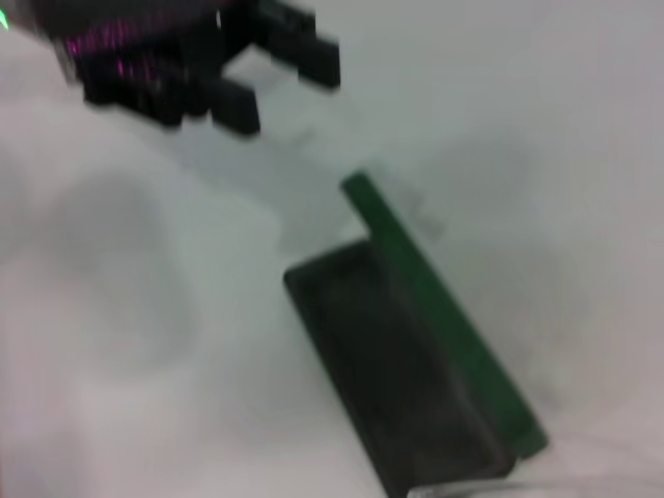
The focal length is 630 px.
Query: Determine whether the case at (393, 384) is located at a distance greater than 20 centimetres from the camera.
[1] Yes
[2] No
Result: [1] Yes
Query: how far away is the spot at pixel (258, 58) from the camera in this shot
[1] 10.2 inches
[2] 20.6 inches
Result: [2] 20.6 inches
